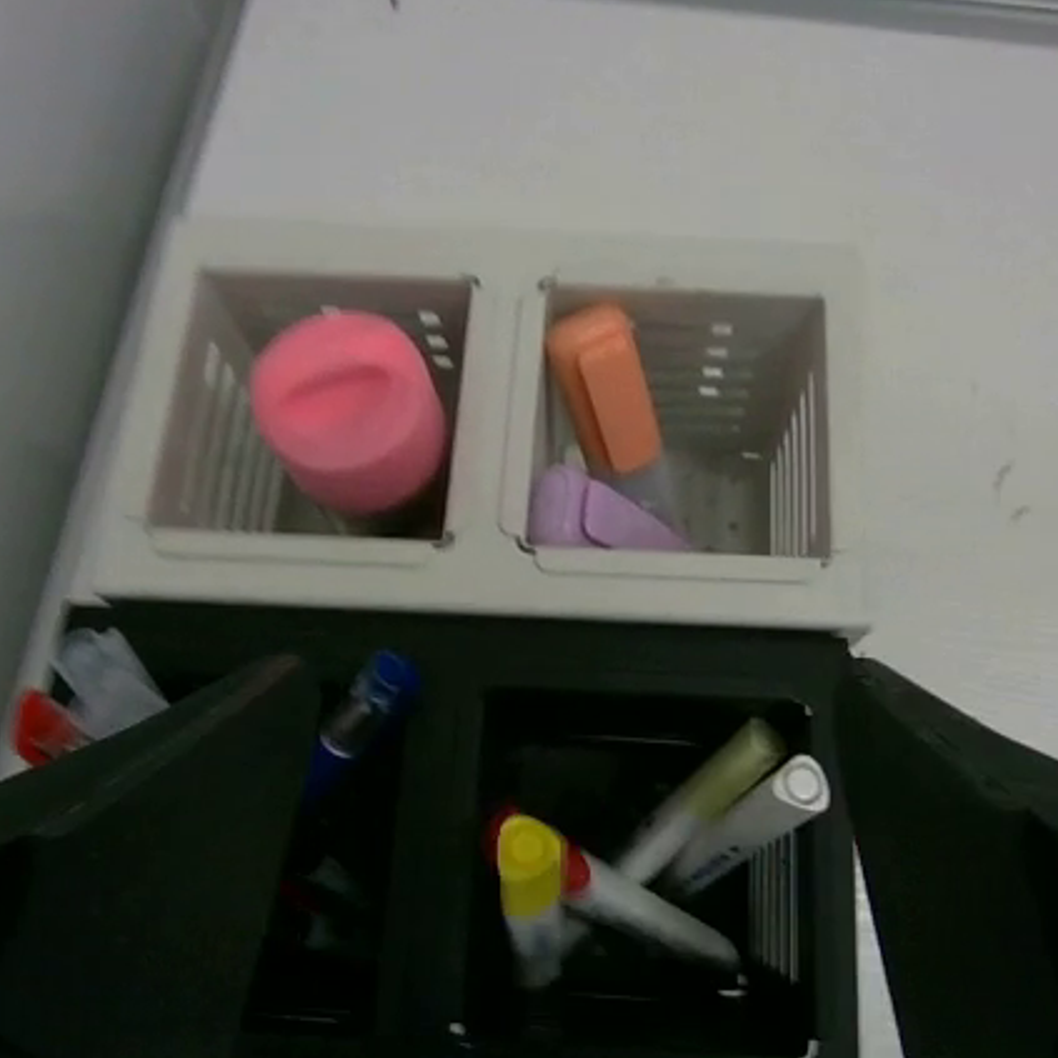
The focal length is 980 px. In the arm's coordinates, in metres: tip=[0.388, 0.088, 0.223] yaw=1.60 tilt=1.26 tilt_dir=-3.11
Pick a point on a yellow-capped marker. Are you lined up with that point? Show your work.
Yellow-capped marker: pixel (529, 871)
Spot straight below the gripper: (594, 831)
Error right in the picture ≈ -0.011 m
Error up in the picture ≈ -0.023 m
Picture right, in the arm's axes = (cos(yaw), sin(yaw)) = (cos(1.60), sin(1.60)) = (-0.029, 1.000)
Picture up, in the arm's axes = (-sin(yaw), cos(yaw)) = (-1.000, -0.029)
Move = error right × picture right + error up × picture up = -0.011 × (-0.029, 1.000) + (-0.023) × (-1.000, -0.029) = (0.023, -0.010) m
Target = tip + move = (0.388, 0.088) + (0.023, -0.010) = (0.411, 0.078) m
Length of the move = √(0.023² + (-0.010)²) = 0.025 m
Lined up (within 0.02 m)? 0.025 ≥ 0.02, so no
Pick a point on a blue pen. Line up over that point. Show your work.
Blue pen: pixel (366, 706)
Spot straight below the gripper: (594, 831)
Error right in the picture ≈ -0.048 m
Error up in the picture ≈ 0.013 m
Picture right, in the arm's axes = (cos(yaw), sin(yaw)) = (cos(1.60), sin(1.60)) = (-0.029, 1.000)
Picture up, in the arm's axes = (-sin(yaw), cos(yaw)) = (-1.000, -0.029)
Move = error right × picture right + error up × picture up = -0.048 × (-0.029, 1.000) + 0.013 × (-1.000, -0.029) = (-0.012, -0.048) m
Target = tip + move = (0.388, 0.088) + (-0.012, -0.048) = (0.376, 0.040) m
Length of the move = √((-0.012)² + (-0.048)²) = 0.049 m
Lined up before the move (within 0.02 m)? 0.049 ≥ 0.02, so no
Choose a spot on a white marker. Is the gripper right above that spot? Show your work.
White marker: pixel (771, 814)
Spot straight below the gripper: (594, 831)
Error right in the picture ≈ 0.041 m
Error up in the picture ≈ -0.010 m
Picture right, in the arm's axes = (cos(yaw), sin(yaw)) = (cos(1.60), sin(1.60)) = (-0.029, 1.000)
Picture up, in the arm's axes = (-sin(yaw), cos(yaw)) = (-1.000, -0.029)
Move = error right × picture right + error up × picture up = 0.041 × (-0.029, 1.000) + (-0.010) × (-1.000, -0.029) = (0.009, 0.041) m
Target = tip + move = (0.388, 0.088) + (0.009, 0.041) = (0.397, 0.129) m
Length of the move = √(0.009² + 0.041²) = 0.042 m
Lined up (within 0.02 m)? 0.042 ≥ 0.02, so no
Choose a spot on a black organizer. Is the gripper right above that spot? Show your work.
Black organizer: pixel (438, 1056)
Spot straight below the gripper: (594, 831)
Error right in the picture ≈ -0.031 m
Error up in the picture ≈ -0.058 m
Picture right, in the arm's axes = (cos(yaw), sin(yaw)) = (cos(1.60), sin(1.60)) = (-0.029, 1.000)
Picture up, in the arm's axes = (-sin(yaw), cos(yaw)) = (-1.000, -0.029)
Move = error right × picture right + error up × picture up = -0.031 × (-0.029, 1.000) + (-0.058) × (-1.000, -0.029) = (0.059, -0.029) m
Target = tip + move = (0.388, 0.088) + (0.059, -0.029) = (0.447, 0.059) m
Length of the move = √(0.059² + (-0.029)²) = 0.066 m
Lined up (within 0.02 m)? 0.066 ≥ 0.02, so no
